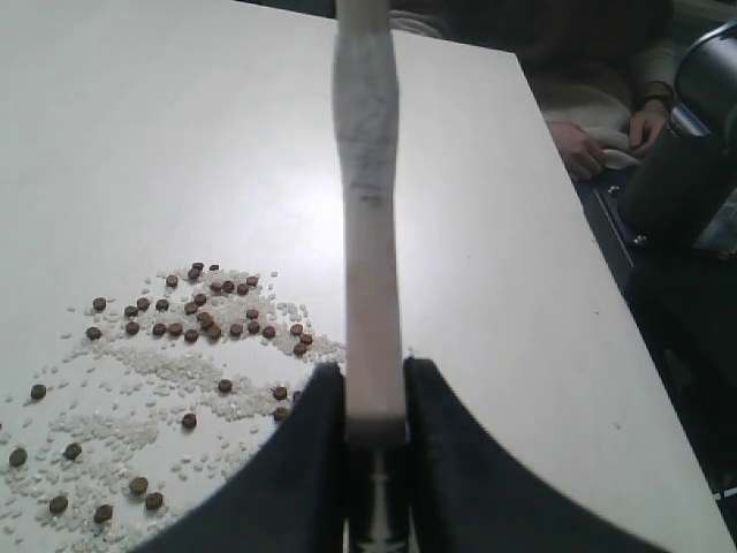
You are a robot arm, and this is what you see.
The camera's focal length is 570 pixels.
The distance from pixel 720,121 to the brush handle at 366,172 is 0.373 meters.
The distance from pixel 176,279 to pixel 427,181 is 0.247 meters.
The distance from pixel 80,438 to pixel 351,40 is 0.253 meters.
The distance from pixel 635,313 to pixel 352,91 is 0.377 meters.
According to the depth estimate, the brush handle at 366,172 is 0.113 meters from the camera.
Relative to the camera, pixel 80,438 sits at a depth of 0.280 meters.
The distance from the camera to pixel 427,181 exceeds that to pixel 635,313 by 0.094 meters.
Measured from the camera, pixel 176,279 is 0.369 meters away.
